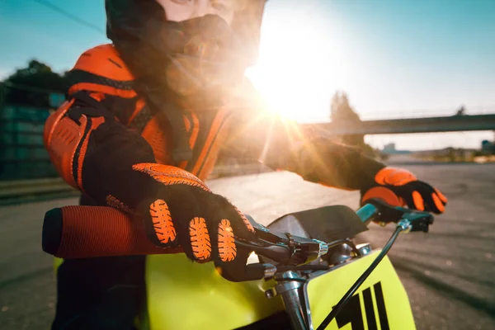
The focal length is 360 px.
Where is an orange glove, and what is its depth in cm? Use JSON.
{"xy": [404, 191], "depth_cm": 60.3}
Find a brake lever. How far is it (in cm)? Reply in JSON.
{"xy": [283, 246], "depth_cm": 34.6}
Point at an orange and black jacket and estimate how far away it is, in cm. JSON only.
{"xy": [151, 136], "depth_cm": 65.3}
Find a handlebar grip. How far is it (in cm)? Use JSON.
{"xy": [94, 233], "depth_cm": 27.6}
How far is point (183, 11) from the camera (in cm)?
65.4
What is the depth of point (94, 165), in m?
0.407
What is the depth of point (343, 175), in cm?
66.9
